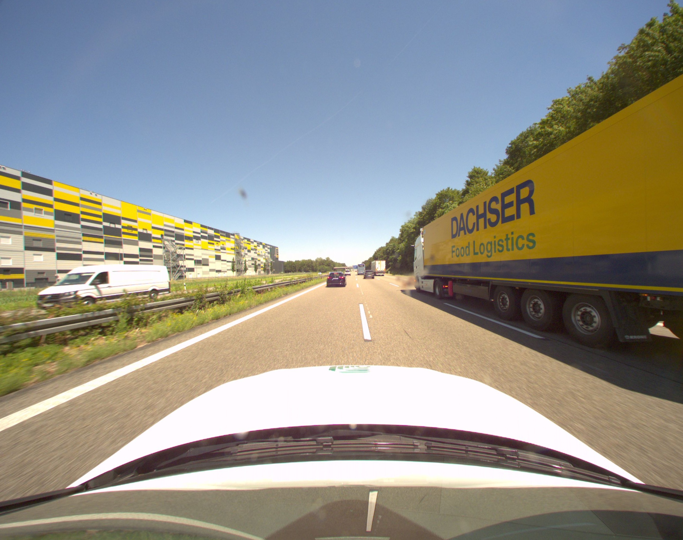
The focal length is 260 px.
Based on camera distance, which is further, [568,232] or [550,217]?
[550,217]

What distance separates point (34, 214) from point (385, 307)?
96.4 meters

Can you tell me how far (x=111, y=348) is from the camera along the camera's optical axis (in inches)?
194

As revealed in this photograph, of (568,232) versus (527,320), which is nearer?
(568,232)

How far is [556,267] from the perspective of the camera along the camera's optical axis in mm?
5431

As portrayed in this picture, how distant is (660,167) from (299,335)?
6.73 m

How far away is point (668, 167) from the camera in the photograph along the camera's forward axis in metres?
3.48

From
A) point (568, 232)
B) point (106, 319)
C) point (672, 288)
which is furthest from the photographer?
point (106, 319)

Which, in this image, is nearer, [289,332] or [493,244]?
[289,332]

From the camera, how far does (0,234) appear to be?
57.1 meters

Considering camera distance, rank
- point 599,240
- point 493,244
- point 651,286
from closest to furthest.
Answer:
1. point 651,286
2. point 599,240
3. point 493,244

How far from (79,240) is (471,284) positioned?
104 meters

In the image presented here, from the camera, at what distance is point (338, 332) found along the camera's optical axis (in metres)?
6.16

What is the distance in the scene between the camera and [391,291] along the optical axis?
58.6 ft

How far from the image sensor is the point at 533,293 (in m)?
6.22

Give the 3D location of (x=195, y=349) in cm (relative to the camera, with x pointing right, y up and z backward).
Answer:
(-301, -159, -512)

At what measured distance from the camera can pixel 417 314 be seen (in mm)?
8453

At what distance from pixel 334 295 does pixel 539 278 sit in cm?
1133

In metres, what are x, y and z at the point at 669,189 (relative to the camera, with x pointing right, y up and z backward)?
(4.38, 1.06, -3.46)

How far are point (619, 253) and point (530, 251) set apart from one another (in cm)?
202

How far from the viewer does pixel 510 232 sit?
273 inches

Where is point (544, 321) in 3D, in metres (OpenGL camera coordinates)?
(4.66, -1.23, -6.00)

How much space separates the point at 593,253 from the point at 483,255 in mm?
3756
